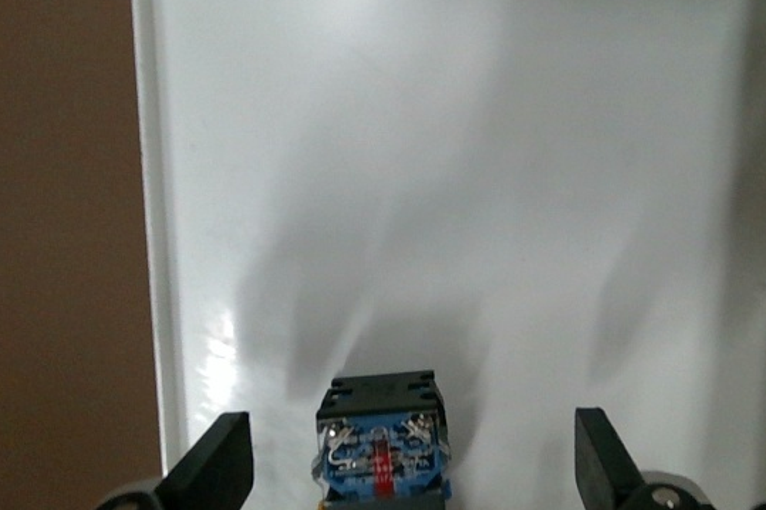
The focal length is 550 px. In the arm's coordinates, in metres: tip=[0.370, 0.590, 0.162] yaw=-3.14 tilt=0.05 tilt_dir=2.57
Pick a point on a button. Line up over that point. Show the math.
Button: at (383, 456)
Going straight down, the gripper lands at: (413, 419)
Offset right in the picture ≈ -0.008 m
Offset up in the picture ≈ -0.002 m
Picture right, in the arm's axes = (cos(yaw), sin(yaw)) = (cos(-3.14), sin(-3.14)) = (-1.000, -0.002)
Picture up, in the arm's axes = (-sin(yaw), cos(yaw)) = (0.002, -1.000)
Move = offset right × picture right + offset up × picture up = -0.008 × (-1.000, -0.002) + (-0.002) × (0.002, -1.000) = (0.008, 0.002) m
New position = tip + move = (0.370, 0.590) + (0.008, 0.002) = (0.378, 0.592) m
Length of the move = √(0.008² + 0.002²) = 0.008 m
Already lined up (within 0.02 m)? 0.008 < 0.02, so yes
